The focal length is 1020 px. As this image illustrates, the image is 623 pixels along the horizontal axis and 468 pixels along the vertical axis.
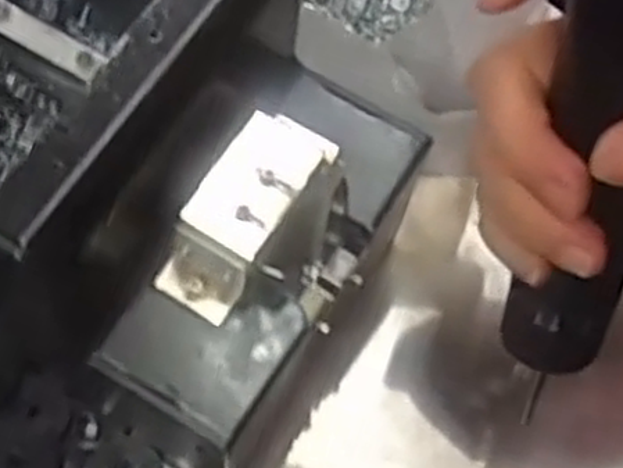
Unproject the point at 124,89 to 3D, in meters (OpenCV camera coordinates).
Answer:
(-0.050, -0.038, 0.270)

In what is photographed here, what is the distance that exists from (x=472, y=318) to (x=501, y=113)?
5.35 inches

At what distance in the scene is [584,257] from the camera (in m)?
0.295

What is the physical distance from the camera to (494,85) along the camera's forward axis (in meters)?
0.296

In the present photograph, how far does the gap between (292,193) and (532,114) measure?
0.073m

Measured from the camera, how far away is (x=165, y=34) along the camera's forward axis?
278mm

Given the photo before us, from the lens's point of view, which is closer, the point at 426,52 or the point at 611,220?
the point at 611,220

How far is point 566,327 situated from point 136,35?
0.163m

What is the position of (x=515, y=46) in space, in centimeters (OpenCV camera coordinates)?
(5.8, -5.3, 29.8)

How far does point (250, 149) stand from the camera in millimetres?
315

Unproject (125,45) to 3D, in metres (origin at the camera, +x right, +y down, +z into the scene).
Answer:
(-0.051, -0.051, 0.276)

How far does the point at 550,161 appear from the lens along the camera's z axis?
0.946 ft

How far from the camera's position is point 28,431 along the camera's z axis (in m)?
0.359

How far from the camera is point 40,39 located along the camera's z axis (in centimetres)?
29.4

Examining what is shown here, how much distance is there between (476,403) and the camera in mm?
394

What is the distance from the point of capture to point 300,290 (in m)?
0.332

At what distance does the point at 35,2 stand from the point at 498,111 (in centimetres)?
16.5

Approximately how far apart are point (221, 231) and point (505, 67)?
9.4 cm

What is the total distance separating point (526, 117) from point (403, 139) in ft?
0.211
